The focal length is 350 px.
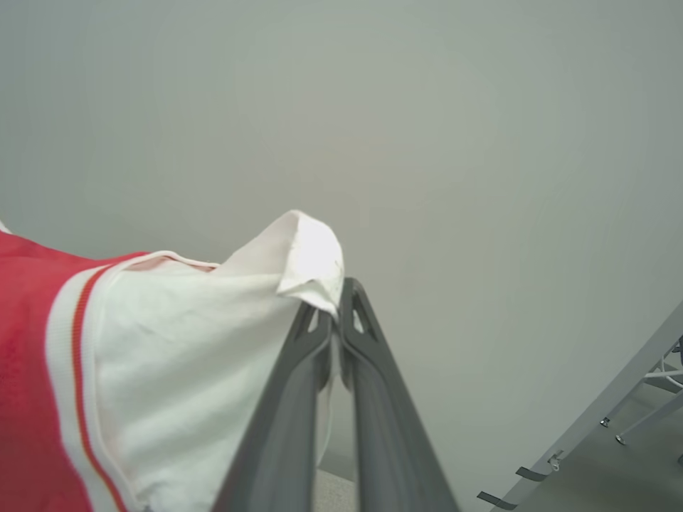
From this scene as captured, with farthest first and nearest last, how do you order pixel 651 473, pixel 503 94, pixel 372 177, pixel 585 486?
1. pixel 651 473
2. pixel 585 486
3. pixel 372 177
4. pixel 503 94

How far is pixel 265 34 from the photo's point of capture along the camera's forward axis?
0.349 metres

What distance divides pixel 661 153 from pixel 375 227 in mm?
266

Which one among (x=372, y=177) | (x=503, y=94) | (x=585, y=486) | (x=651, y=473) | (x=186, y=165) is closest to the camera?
(x=503, y=94)

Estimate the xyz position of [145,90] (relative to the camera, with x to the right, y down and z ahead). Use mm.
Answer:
(-235, -199, 402)

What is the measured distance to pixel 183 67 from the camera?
0.381m

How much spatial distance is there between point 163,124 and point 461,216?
0.367 m

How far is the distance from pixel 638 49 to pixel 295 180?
331 mm

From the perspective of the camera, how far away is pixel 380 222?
39.7 cm

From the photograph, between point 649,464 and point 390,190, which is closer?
point 390,190

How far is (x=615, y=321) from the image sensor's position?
0.376 m

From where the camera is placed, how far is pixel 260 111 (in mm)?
380

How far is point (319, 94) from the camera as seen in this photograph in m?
0.360

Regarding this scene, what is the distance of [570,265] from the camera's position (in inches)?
14.36

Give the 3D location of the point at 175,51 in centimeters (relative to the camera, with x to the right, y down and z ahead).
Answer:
(-18.6, -23.0, 37.6)

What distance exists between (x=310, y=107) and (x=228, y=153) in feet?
0.386

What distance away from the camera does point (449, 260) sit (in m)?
0.393

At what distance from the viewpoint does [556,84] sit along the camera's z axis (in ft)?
1.017

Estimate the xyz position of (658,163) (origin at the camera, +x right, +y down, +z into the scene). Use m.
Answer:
(0.283, -0.082, 0.315)

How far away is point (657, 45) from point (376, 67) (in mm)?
231

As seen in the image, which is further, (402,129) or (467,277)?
(467,277)

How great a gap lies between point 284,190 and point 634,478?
5.228 ft

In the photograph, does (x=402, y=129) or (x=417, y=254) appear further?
(x=417, y=254)
